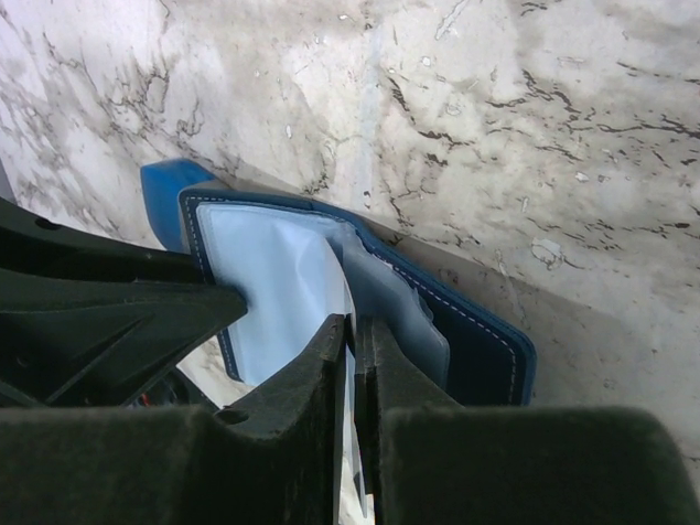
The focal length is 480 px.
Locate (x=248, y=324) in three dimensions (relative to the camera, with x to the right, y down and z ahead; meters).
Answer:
(-0.043, 0.027, 0.208)

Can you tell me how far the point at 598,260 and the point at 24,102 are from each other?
1.422ft

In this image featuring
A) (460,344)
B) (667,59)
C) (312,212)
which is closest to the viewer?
(667,59)

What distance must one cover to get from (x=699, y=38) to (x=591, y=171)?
0.03 meters

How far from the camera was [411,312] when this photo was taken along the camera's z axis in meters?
0.14

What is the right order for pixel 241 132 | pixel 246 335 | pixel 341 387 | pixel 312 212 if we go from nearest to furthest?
pixel 341 387 → pixel 312 212 → pixel 241 132 → pixel 246 335

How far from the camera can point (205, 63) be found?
7.56 inches

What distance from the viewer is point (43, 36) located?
30.3cm

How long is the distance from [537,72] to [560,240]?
1.56 inches

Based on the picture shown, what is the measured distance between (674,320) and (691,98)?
1.87 inches

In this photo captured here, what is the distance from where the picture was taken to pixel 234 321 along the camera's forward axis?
20.4cm

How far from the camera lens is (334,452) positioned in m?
0.10

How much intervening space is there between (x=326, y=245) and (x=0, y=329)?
4.76 inches

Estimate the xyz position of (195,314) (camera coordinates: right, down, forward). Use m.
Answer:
(-0.062, 0.021, 0.195)

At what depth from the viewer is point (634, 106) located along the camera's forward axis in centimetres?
9.2

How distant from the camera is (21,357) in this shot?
18.1 centimetres

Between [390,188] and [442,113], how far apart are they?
0.03 m

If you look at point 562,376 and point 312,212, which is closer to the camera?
point 562,376

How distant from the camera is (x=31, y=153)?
430mm

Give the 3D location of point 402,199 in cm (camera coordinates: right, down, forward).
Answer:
(1.6, -1.9, 14.5)

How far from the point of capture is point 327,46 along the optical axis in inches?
5.67

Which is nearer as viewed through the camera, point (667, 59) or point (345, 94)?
point (667, 59)

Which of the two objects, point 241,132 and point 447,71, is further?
point 241,132
